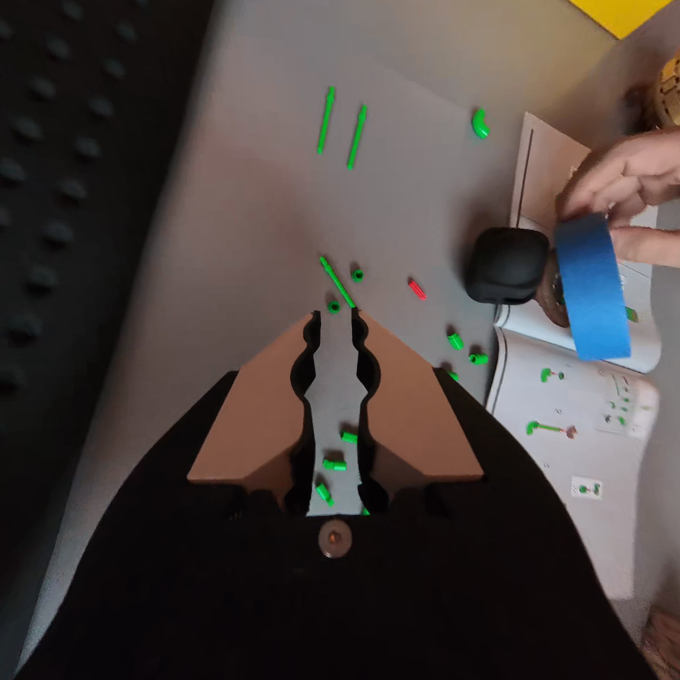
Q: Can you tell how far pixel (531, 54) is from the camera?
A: 259 millimeters.
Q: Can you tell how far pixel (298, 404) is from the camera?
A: 83 millimeters.
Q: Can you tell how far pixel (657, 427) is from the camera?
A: 269 millimeters.
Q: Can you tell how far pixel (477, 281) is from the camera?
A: 195 millimeters.
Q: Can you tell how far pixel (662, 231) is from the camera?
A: 172 millimeters.
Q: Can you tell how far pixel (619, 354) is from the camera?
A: 176 millimeters.
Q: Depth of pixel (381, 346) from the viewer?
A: 107 millimeters.
